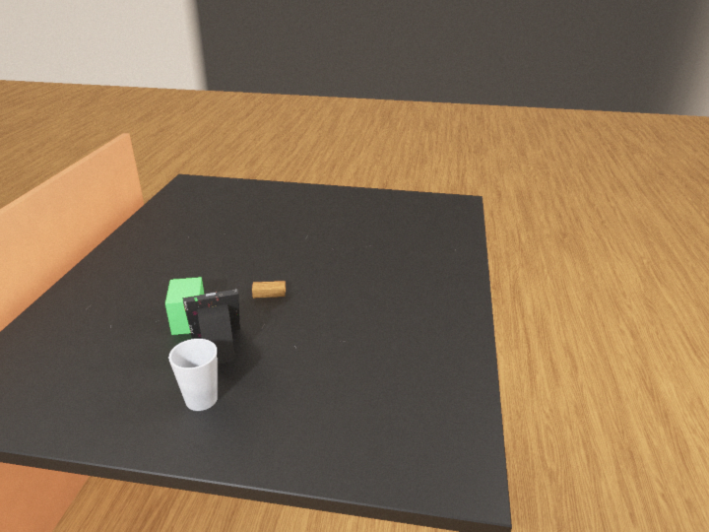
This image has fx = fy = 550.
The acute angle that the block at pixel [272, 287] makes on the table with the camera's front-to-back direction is 84 degrees.
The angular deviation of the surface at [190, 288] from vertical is 90 degrees.
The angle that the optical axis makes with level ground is 32 degrees.
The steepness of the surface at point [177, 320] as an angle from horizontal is 90 degrees.
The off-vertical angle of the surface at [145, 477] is 2 degrees.
